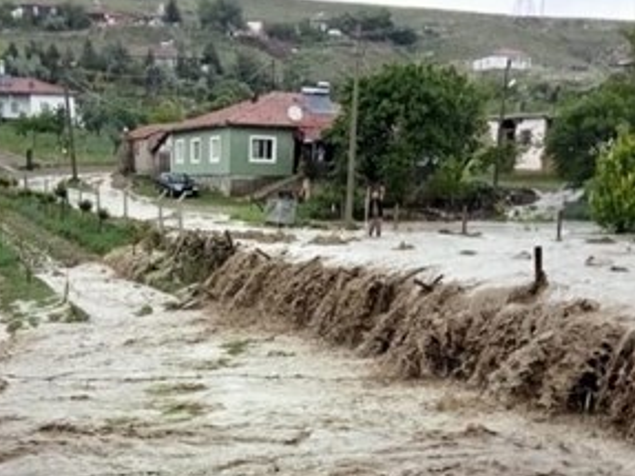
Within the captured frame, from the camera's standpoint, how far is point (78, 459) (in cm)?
868

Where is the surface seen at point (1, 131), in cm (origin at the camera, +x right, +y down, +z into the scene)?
(-2312, -778, 6352)

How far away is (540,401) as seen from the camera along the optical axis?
10.4 metres

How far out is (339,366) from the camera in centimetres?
1311

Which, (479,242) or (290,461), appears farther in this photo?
(479,242)

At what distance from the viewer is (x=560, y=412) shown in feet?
33.3

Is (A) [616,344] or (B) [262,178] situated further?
(B) [262,178]

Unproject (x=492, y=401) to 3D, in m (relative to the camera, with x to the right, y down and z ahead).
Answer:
(2.08, 1.98, 10.81)

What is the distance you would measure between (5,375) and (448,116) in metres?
22.5

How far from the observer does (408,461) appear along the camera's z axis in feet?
28.1

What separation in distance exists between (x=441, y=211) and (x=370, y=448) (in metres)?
23.0

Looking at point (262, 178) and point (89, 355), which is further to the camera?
point (262, 178)

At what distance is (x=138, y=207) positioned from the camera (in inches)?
1303

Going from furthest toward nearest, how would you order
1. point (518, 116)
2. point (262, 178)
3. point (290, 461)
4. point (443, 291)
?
point (518, 116) → point (262, 178) → point (443, 291) → point (290, 461)

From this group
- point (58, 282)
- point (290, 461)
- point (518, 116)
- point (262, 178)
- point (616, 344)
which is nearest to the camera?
point (290, 461)

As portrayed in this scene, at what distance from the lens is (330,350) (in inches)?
560

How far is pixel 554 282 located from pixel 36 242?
55.9 feet

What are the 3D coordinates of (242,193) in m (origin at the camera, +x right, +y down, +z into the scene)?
(-3.23, -1.86, 37.68)

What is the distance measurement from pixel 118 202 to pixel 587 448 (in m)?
28.0

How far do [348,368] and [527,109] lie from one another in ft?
170

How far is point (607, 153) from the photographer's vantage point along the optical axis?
23.8 meters

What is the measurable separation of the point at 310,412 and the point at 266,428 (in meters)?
0.85

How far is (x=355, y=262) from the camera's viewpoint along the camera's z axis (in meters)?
16.4
